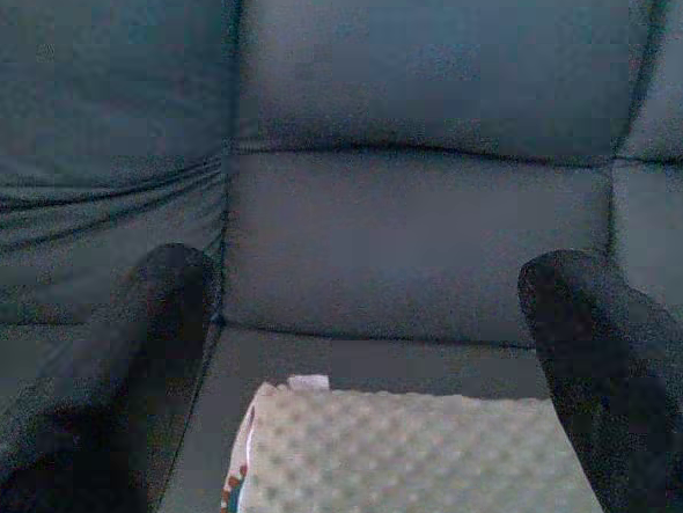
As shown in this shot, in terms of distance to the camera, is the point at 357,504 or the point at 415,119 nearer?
the point at 357,504

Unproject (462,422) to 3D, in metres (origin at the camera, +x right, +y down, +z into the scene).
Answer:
(0.106, 0.145, 0.417)

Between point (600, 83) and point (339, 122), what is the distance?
33.0 centimetres

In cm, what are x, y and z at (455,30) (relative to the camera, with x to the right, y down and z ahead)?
(13.3, -26.3, 54.5)

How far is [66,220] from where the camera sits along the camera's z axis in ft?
1.809

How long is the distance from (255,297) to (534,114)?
42.5 cm

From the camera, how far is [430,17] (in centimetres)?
54.0

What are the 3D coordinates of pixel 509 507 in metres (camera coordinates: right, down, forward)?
(0.125, 0.187, 0.355)

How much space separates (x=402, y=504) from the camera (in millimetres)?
347

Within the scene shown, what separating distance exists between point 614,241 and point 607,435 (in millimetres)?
669

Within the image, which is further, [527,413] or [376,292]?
[376,292]

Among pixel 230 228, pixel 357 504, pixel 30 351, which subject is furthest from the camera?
pixel 230 228

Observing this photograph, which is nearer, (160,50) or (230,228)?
(160,50)

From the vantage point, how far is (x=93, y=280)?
56.5cm

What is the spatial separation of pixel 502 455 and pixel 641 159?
0.478m

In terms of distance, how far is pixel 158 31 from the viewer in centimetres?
52.2

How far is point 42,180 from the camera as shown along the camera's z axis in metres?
0.533

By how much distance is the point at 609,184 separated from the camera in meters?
0.650

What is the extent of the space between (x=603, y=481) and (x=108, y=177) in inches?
23.21

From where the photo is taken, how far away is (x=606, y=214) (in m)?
0.647

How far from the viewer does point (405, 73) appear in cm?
56.0

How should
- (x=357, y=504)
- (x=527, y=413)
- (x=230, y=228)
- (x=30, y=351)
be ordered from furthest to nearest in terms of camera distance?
(x=230, y=228)
(x=30, y=351)
(x=527, y=413)
(x=357, y=504)

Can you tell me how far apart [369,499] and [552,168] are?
49.3 centimetres
